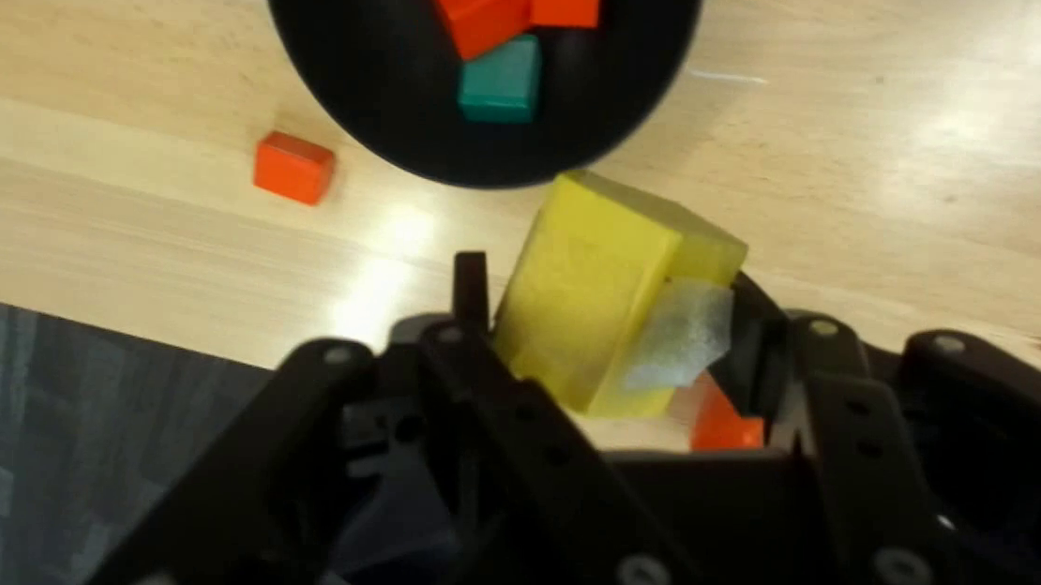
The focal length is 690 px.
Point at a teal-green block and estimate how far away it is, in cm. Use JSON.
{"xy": [501, 82], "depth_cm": 31.1}
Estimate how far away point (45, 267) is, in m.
0.477
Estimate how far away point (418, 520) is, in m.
1.454
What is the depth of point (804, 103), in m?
0.326
